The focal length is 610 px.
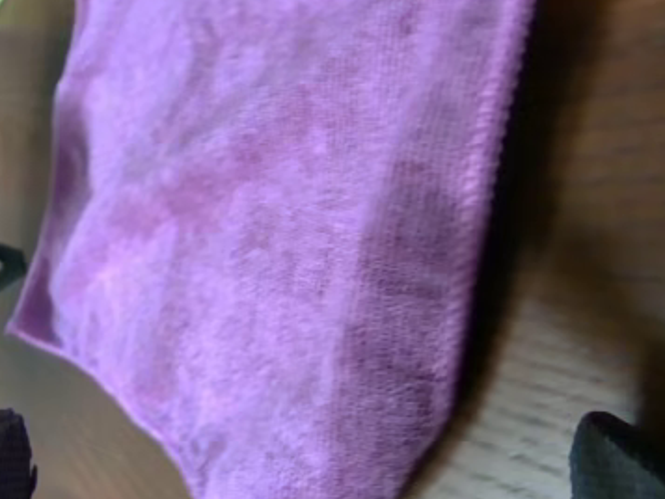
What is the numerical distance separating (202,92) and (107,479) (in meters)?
0.18

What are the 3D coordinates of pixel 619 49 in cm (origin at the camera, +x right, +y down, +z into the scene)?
(5.0, -3.5, 10.7)

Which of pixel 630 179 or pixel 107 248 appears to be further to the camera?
pixel 107 248

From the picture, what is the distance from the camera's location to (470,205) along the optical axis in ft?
0.37

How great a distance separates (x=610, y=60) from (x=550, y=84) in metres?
0.01

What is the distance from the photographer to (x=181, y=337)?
214 millimetres

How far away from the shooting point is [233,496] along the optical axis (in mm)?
160

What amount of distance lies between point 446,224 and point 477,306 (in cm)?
2.0

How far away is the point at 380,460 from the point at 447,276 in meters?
0.04

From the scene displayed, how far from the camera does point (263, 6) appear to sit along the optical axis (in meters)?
0.18

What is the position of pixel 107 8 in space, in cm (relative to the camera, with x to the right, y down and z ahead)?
(-11.1, -11.8, 28.6)

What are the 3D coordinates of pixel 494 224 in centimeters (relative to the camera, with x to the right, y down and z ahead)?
(3.2, -0.5, 12.4)

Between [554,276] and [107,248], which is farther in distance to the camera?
[107,248]

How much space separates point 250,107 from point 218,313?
6.6 centimetres

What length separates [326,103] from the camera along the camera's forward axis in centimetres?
15.8

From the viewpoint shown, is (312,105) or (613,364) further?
(312,105)

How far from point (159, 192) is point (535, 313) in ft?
0.49

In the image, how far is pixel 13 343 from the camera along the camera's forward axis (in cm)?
41.4

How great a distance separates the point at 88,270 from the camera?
0.941ft

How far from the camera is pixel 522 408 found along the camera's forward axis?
0.12 metres

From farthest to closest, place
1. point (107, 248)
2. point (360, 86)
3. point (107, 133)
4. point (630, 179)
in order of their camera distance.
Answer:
point (107, 133)
point (107, 248)
point (360, 86)
point (630, 179)

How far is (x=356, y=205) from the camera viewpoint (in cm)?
14.8

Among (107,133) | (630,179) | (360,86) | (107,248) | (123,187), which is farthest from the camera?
(107,133)
